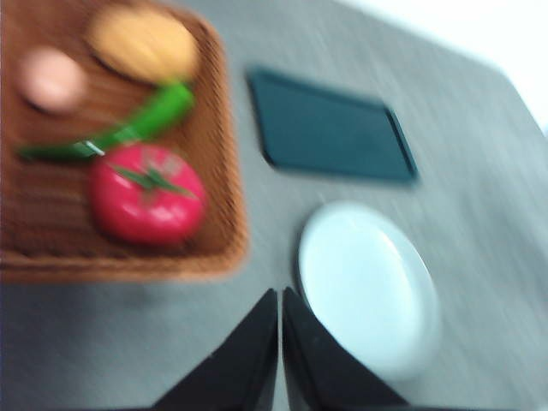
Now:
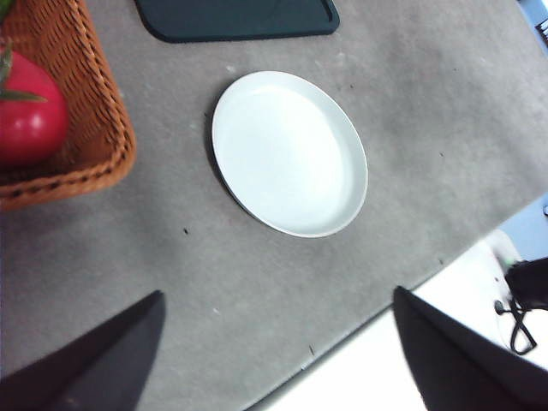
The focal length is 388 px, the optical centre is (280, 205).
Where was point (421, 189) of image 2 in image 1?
[489, 351]
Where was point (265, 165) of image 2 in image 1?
[341, 291]
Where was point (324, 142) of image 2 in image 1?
[397, 280]
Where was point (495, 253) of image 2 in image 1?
out of view
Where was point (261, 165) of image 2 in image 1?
[338, 290]
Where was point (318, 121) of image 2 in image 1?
[393, 259]
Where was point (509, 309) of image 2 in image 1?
out of view
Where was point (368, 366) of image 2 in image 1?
out of view
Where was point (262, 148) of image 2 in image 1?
[341, 274]
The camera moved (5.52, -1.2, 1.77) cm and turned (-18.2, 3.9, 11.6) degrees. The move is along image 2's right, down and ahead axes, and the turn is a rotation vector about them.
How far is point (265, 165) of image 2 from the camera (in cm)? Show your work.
Same point in image 1: (341, 291)
Lens distortion: small
Corrected for the turn = (341, 291) rotated by (18.2, -3.9, -11.6) degrees = (317, 156)
Parallax in x = 317 − 265 = 52 px
Pixels from centre = 317 − 280 = 37 px
Depth = (focal length × move right − pixels from centre × move ahead) ÷ parallax = (388 × 5.52 − 37 × 1.77) ÷ 52 = (2141.76 − 65.49) ÷ 52 = 2076.27 ÷ 52 = 39.9 cm
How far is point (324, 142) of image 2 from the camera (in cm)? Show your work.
Same point in image 1: (397, 280)
Lens distortion: small
Corrected for the turn = (397, 280) rotated by (18.2, -3.9, -11.6) degrees = (369, 134)
Parallax in x = 369 − 324 = 45 px
Pixels from centre = 369 − 280 = 89 px
Depth = (focal length × move right − pixels from centre × move ahead) ÷ parallax = (388 × 5.52 − 89 × 1.77) ÷ 45 = (2141.76 − 157.53) ÷ 45 = 1984.23 ÷ 45 = 44.1 cm
